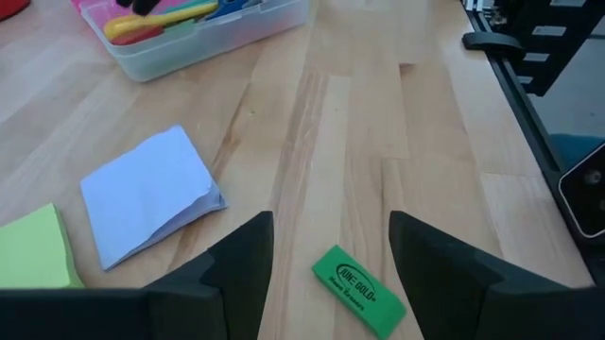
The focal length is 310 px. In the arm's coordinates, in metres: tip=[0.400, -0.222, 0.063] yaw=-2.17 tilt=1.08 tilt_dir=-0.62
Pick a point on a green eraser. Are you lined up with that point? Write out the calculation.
Green eraser: pixel (376, 306)
Going straight down, the gripper lands at: (320, 294)
Error right in the image: about 0.028 m
Error up in the image: about -0.007 m
Image right, in the arm's axes = (cos(yaw), sin(yaw)) = (cos(-2.17), sin(-2.17)) = (-0.564, -0.826)
Image up, in the arm's axes = (-sin(yaw), cos(yaw)) = (0.826, -0.564)
Move = error right * image right + error up * image up = 0.028 * (-0.564, -0.826) + (-0.007) * (0.826, -0.564) = (-0.022, -0.019) m
New position = tip + move = (0.400, -0.222) + (-0.022, -0.019) = (0.378, -0.241) m
Distance to move = sqrt((-0.022)^2 + (-0.019)^2) = 0.029 m
Lined up (within 0.02 m)? 0.029 >= 0.02, so no
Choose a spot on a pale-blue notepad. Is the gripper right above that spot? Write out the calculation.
Pale-blue notepad: pixel (149, 192)
Going straight down, the gripper lands at: (320, 294)
Error right in the image: about -0.104 m
Error up in the image: about 0.058 m
Image right, in the arm's axes = (cos(yaw), sin(yaw)) = (cos(-2.17), sin(-2.17)) = (-0.564, -0.826)
Image up, in the arm's axes = (-sin(yaw), cos(yaw)) = (0.826, -0.564)
Move = error right * image right + error up * image up = -0.104 * (-0.564, -0.826) + 0.058 * (0.826, -0.564) = (0.107, 0.053) m
New position = tip + move = (0.400, -0.222) + (0.107, 0.053) = (0.507, -0.169) m
Distance to move = sqrt(0.107^2 + 0.053^2) = 0.119 m
Lined up (within 0.02 m)? 0.119 >= 0.02, so no
